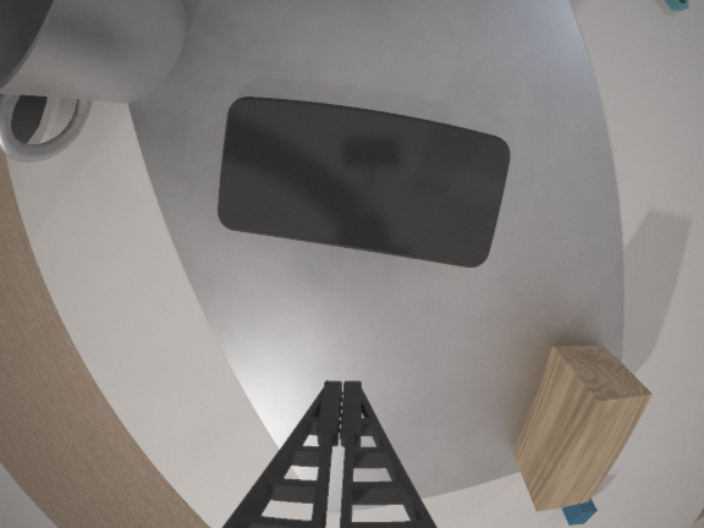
depth to the phone located at (361,180) - 17.4 centimeters
nearer to lens (the mug located at (73,45) / the cube located at (579,512)) - the mug
camera depth of the block located at (577,424) - 16.1 centimeters
